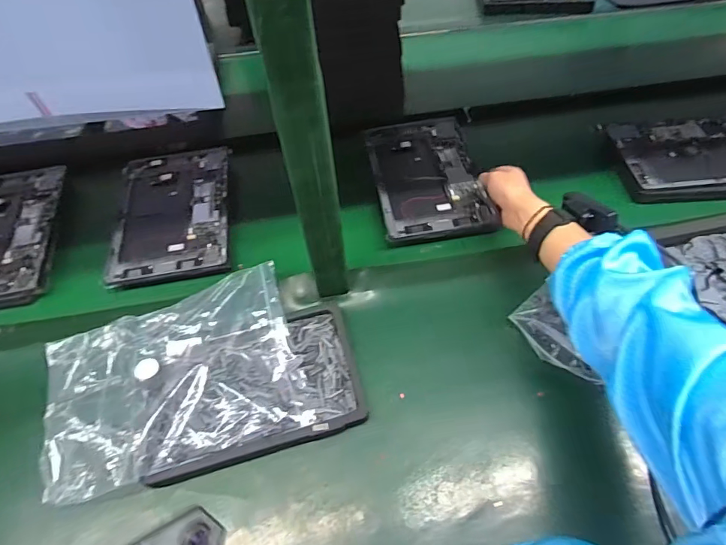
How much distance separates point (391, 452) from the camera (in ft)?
2.127

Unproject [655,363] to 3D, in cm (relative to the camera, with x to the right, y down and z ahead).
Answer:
(24.3, 7.5, 36.1)

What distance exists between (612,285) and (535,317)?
0.166m

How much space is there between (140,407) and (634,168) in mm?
789

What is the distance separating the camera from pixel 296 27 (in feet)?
1.041

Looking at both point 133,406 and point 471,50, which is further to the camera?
point 471,50

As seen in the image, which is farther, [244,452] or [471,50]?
[471,50]

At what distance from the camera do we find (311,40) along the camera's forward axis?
1.095 ft

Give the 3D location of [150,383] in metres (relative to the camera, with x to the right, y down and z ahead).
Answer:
(-0.245, 0.127, 0.523)

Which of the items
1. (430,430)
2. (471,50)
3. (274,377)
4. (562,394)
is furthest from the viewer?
(471,50)

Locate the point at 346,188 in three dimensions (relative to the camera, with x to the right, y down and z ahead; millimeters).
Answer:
(-32, -170, 898)

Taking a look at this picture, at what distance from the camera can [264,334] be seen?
1.833 feet

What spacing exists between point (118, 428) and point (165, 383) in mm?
62

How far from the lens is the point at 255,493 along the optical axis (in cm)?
47.5

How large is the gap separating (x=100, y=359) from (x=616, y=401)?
577 millimetres

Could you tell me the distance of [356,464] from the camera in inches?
24.91

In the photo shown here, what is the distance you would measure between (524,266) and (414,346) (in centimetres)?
20.2

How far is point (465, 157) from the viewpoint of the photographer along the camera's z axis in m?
0.737

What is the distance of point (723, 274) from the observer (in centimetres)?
55.0

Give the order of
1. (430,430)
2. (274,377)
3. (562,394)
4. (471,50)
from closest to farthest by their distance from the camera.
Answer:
1. (274,377)
2. (562,394)
3. (430,430)
4. (471,50)

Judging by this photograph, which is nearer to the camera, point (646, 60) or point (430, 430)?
point (430, 430)

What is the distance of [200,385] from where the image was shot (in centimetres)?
49.3

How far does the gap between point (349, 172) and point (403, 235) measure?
30.0 centimetres
